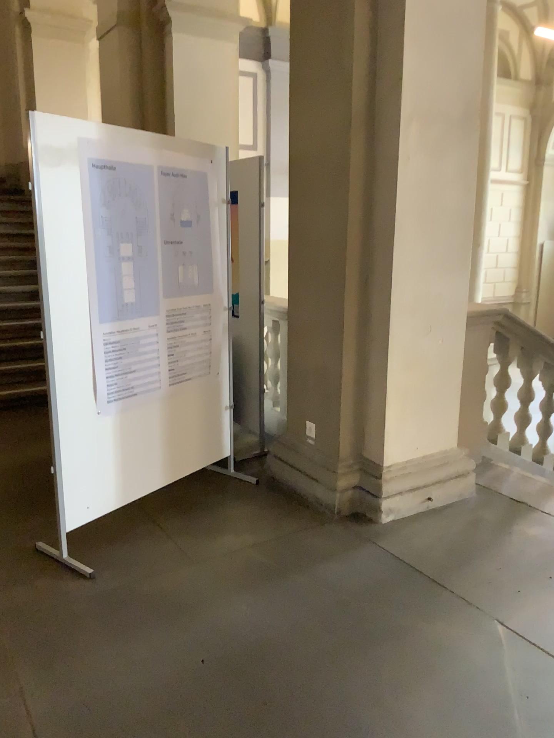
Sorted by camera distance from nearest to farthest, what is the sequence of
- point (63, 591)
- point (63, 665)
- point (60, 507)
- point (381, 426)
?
point (63, 665) → point (63, 591) → point (60, 507) → point (381, 426)

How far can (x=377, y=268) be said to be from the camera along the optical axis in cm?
310

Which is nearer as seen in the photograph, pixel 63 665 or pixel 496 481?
pixel 63 665

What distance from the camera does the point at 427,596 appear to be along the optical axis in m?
2.53

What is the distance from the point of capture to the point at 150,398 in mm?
3150

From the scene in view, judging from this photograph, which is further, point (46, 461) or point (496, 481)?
point (46, 461)

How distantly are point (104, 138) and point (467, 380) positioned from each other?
94.8 inches

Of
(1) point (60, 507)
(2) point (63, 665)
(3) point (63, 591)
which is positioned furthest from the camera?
(1) point (60, 507)

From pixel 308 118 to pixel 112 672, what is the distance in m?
2.71

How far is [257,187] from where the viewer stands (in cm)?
393

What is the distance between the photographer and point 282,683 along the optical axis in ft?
6.69

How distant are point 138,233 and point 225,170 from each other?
1.14 metres

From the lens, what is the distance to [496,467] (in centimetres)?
383

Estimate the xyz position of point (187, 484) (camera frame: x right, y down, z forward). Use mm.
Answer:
(-531, 689, 3590)

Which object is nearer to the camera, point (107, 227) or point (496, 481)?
point (107, 227)

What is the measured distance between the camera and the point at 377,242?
10.1ft

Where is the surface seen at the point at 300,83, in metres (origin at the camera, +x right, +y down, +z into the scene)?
(0.12, -1.52, 3.28)

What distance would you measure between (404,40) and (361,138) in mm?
464

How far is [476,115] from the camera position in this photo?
315 centimetres

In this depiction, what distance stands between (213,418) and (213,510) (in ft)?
1.82

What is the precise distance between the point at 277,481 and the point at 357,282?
4.31 feet

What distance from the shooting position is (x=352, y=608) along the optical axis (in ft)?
8.04

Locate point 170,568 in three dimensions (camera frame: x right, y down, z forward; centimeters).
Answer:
(-48, 90, 274)
